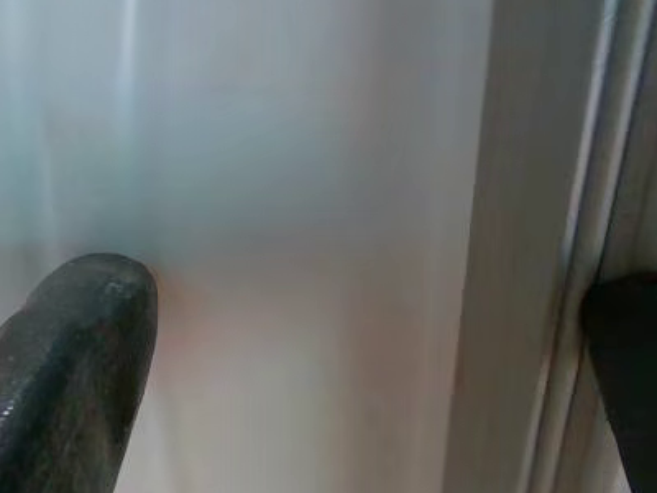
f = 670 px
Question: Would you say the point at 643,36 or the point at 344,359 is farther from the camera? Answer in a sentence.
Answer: Ranking the point at 643,36 and the point at 344,359 by depth, the farther comes out as the point at 344,359.

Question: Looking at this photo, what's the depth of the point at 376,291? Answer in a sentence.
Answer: From the look of it, the point at 376,291 is 4.2 inches from the camera.

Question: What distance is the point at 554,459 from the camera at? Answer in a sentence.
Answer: The camera is separated from the point at 554,459 by 4.2 inches.

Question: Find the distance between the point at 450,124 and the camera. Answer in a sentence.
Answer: Relative to the camera, the point at 450,124 sits at a depth of 3.6 inches.

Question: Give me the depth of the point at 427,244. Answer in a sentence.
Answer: The range from the camera to the point at 427,244 is 4.0 inches.

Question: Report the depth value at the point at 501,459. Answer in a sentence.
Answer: The point at 501,459 lies at roughly 4.4 inches from the camera.

